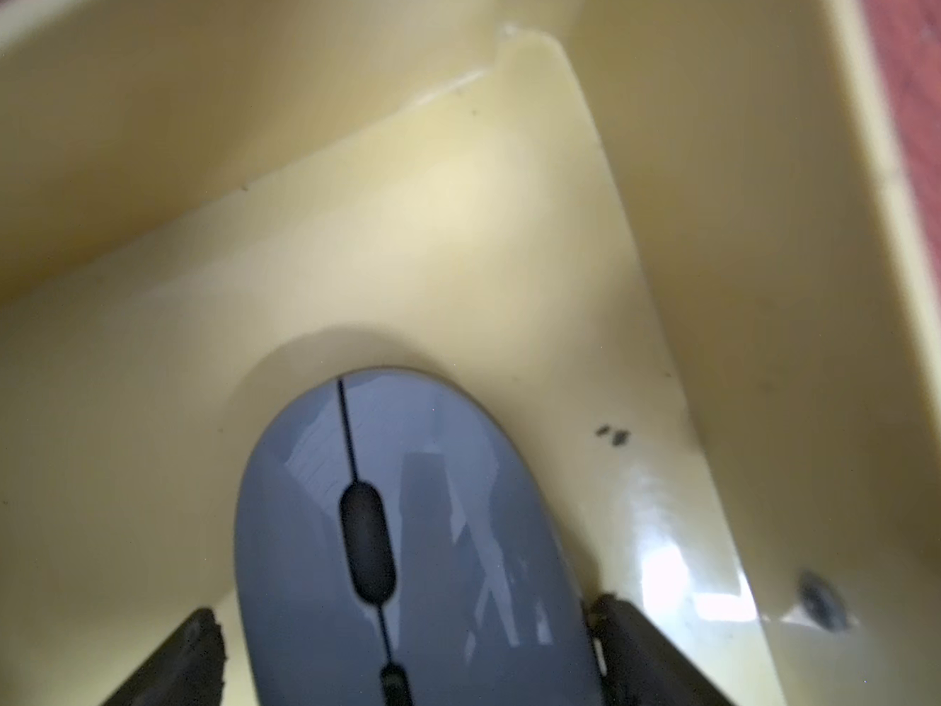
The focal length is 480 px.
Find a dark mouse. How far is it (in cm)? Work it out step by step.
Pixel: (419, 645)
Endpoints: (240, 602), (560, 553)
Size in the image = sqrt((560 - 240)^2 + (602 - 553)^2) = 324 px
True size: about 6.0 cm
Distance = focal length * true size / size in the image = 480 * 6.0 / 324 = 8.9 cm
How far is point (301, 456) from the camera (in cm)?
8.9
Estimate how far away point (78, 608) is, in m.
0.124
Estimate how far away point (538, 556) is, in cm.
8.6
